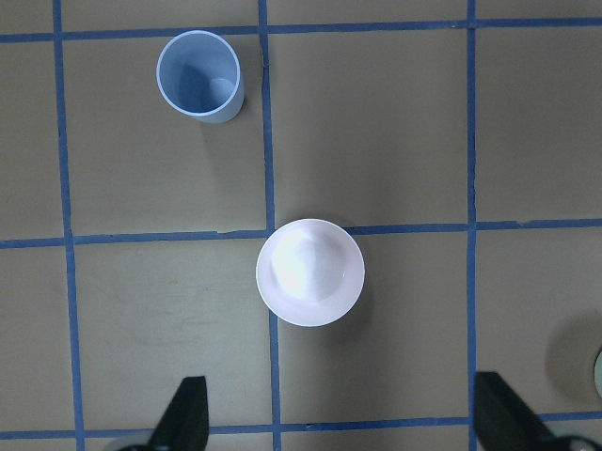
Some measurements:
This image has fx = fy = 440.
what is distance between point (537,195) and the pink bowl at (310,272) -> 285 millimetres
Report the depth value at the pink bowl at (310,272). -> 517 millimetres
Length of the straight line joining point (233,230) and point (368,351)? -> 218 millimetres
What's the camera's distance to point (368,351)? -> 526 millimetres
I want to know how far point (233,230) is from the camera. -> 518 millimetres
